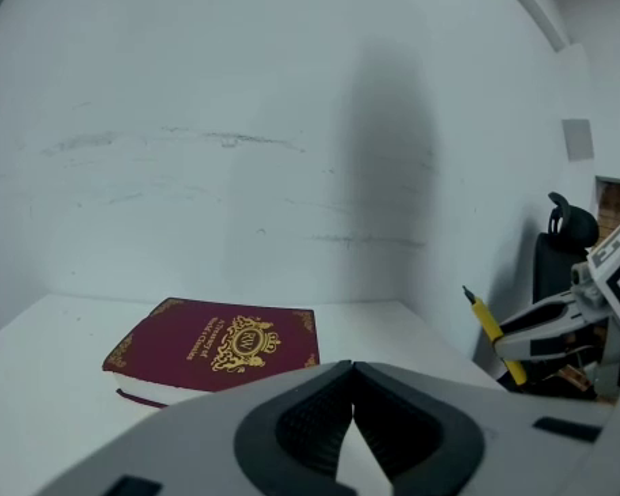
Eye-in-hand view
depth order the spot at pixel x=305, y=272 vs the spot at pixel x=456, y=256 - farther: spot at pixel x=456, y=256
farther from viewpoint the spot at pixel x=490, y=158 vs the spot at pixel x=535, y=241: spot at pixel x=535, y=241
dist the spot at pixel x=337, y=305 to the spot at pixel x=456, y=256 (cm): 35.3
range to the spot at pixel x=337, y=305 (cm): 41.6
